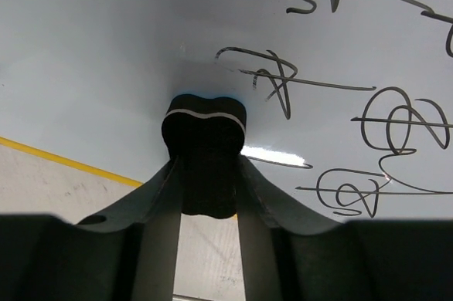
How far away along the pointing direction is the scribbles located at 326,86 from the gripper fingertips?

2.4 centimeters along the approach axis.

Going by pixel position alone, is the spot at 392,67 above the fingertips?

Yes.

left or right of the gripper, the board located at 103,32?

From what I can see, left.

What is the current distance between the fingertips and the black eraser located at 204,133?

About 1.4 centimeters from the black eraser located at 204,133.

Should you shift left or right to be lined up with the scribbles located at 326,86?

right

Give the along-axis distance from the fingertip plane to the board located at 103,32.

4.0 centimeters from the fingertips.

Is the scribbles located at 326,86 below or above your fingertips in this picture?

In the picture, the scribbles located at 326,86 is above the fingertips.

